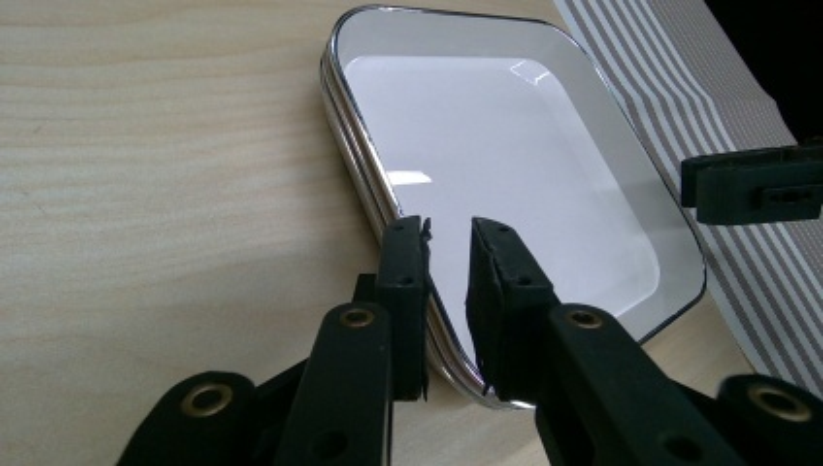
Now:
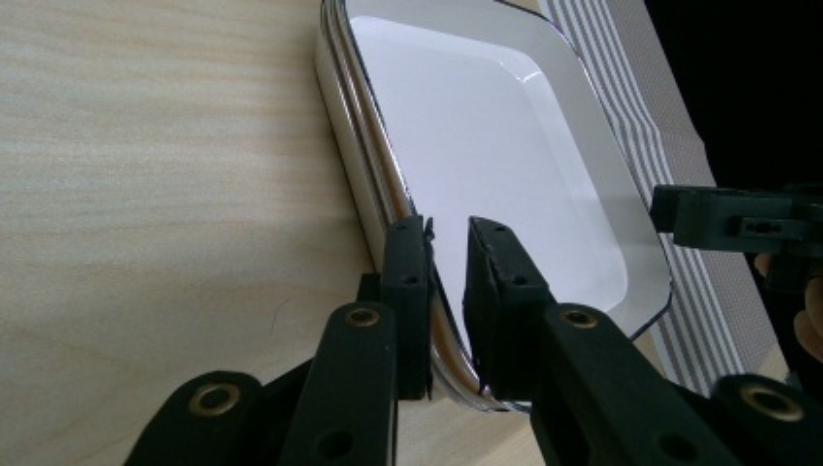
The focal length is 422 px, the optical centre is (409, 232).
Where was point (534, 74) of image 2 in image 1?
[544, 75]
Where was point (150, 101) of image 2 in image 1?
[191, 172]
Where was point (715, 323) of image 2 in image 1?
[810, 296]
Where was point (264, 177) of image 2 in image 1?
[288, 216]
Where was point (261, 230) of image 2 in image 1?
[288, 260]
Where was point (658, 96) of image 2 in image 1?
[708, 61]
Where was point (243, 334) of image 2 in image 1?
[281, 348]
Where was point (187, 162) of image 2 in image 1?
[224, 214]
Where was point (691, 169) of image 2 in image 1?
[762, 131]
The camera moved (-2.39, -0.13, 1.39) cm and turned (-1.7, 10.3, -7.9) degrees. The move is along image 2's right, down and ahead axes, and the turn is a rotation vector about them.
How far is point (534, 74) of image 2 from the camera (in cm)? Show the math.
Same point in image 1: (544, 75)
Lens distortion: small
With the camera's turn undone = (544, 75) rotated by (1.7, -10.3, 7.9) degrees = (485, 82)
Disparity in x = 485 - 534 = -49 px
Pixels from centre = 485 - 409 = 76 px
Depth = (focal length * move right - pixels from centre * move ahead) / disparity = (422 * (-2.39) - 76 * 1.39) / (-49) = (-1008.58 - 105.64) / (-49) = -1114.22 / (-49) = 22.7 cm
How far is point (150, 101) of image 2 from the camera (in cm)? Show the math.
Same point in image 1: (191, 172)
Lens distortion: small
With the camera's turn undone = (191, 172) rotated by (1.7, -10.3, 7.9) degrees = (95, 112)
Disparity in x = 95 - 150 = -55 px
Pixels from centre = 95 - 409 = -314 px
Depth = (focal length * move right - pixels from centre * move ahead) / disparity = (422 * (-2.39) - (-314) * 1.39) / (-55) = (-1008.58 - (-436.46)) / (-55) = -572.12 / (-55) = 10.4 cm
